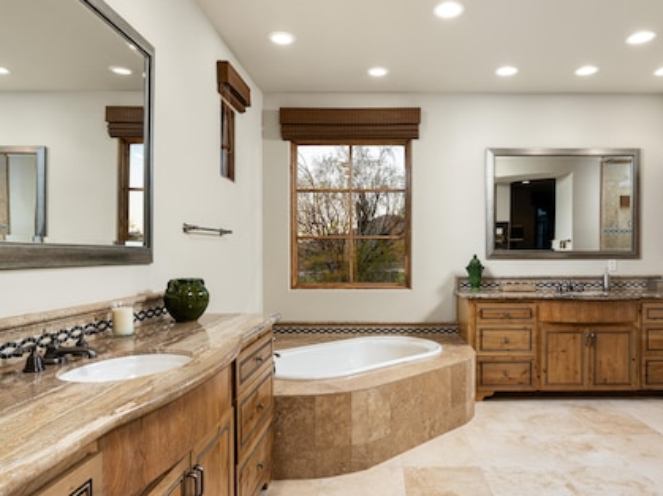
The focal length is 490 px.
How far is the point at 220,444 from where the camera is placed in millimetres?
1727

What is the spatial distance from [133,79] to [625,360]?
396cm

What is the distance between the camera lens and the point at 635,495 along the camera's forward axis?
224cm

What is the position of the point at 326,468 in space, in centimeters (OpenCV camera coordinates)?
(-2, 118, 262)

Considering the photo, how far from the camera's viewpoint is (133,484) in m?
1.15

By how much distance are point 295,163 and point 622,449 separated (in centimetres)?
342

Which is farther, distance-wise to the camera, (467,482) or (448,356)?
(448,356)

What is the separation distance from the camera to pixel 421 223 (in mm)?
4414

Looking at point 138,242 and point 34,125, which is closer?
point 34,125

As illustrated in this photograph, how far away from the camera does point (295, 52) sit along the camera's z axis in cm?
362

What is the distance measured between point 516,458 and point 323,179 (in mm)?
2877

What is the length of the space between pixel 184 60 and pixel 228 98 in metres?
0.74

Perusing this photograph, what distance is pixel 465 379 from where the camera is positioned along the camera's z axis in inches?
131

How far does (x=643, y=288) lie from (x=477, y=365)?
1.83m

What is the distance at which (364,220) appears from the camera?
4.53 meters

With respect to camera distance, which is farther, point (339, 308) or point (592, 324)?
point (339, 308)

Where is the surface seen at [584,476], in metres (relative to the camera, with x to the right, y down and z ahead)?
(1.36, 1.23, 2.47)

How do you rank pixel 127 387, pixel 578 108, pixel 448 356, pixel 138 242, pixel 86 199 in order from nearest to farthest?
pixel 127 387 < pixel 86 199 < pixel 138 242 < pixel 448 356 < pixel 578 108

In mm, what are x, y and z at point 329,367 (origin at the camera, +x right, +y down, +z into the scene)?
(2, 963, 3944)

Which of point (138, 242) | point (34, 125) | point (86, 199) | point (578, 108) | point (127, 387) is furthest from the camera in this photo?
point (578, 108)

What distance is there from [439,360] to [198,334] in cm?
183

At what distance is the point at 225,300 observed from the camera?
353 cm

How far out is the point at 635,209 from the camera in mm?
4276
